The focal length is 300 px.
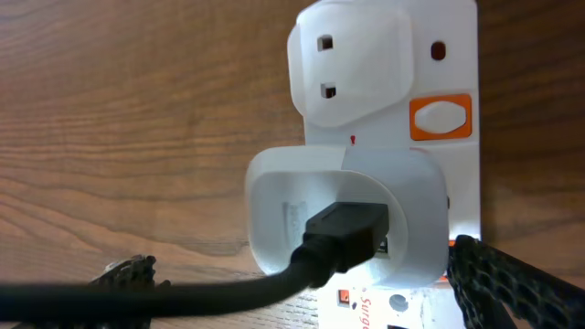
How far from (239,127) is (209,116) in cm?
2.2

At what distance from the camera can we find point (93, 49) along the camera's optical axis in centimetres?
21.6

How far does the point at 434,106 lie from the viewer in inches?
4.14

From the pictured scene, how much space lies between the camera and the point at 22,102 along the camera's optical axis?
265 mm

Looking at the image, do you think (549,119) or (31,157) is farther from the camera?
(31,157)

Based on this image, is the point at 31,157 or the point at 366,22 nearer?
the point at 366,22

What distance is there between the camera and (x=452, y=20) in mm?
101

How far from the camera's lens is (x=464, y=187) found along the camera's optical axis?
108 mm

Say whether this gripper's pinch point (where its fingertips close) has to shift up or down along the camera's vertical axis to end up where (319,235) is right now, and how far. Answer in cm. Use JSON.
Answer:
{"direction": "up", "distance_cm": 2.0}

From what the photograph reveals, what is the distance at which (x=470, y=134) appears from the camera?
10.5 cm

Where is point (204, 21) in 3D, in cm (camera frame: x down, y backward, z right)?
(-8.3, -17.2, -5.0)

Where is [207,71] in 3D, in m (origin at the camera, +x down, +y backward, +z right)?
(-0.054, -0.176, -0.049)

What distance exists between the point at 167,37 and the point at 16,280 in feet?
1.053

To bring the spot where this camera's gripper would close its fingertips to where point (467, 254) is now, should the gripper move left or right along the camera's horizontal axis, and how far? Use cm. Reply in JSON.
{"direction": "right", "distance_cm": 4.9}

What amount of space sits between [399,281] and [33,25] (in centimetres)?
32.6

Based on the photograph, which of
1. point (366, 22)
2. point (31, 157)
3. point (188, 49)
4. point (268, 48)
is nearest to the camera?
point (366, 22)

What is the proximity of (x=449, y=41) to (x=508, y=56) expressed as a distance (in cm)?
3.2

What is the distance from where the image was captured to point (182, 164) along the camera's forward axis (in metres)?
0.193

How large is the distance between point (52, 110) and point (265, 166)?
24.4 cm

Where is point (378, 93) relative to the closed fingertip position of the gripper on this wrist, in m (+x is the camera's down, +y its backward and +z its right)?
(-0.060, -0.014, 0.033)

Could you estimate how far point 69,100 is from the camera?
236 mm

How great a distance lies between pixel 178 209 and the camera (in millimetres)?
199

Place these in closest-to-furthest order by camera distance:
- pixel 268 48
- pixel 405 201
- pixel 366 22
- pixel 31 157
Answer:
pixel 405 201 → pixel 366 22 → pixel 268 48 → pixel 31 157

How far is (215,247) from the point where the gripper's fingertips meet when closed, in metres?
0.108

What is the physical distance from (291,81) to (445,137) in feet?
0.206

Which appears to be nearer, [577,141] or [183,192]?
[577,141]

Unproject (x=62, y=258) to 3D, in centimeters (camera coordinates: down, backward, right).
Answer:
(8.7, -26.9, -20.8)
